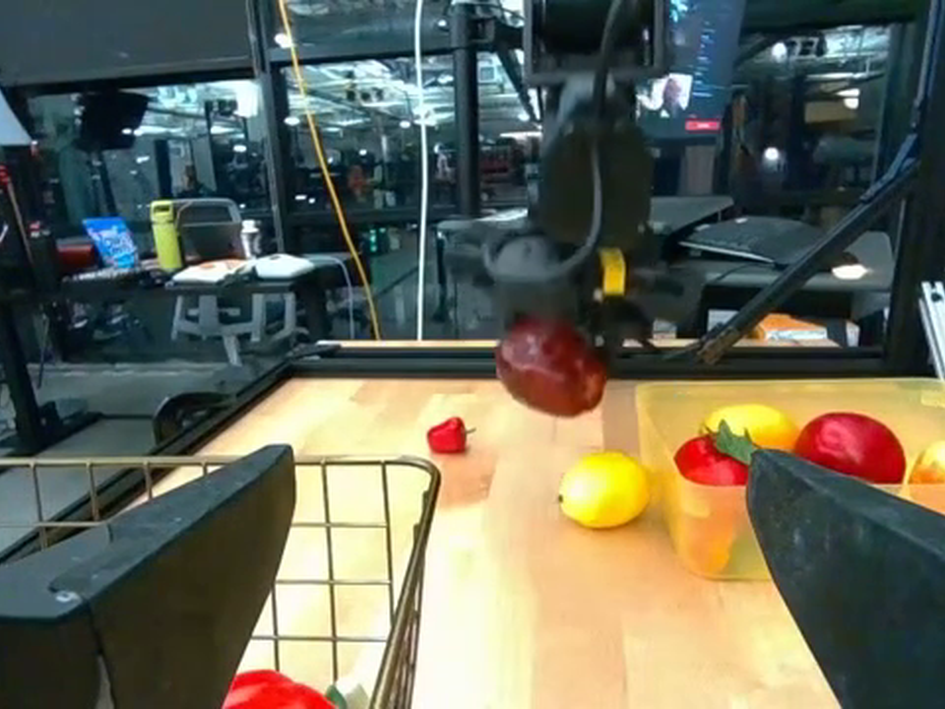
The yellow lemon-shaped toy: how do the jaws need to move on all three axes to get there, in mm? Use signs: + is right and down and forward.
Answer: (80, 180, 290)
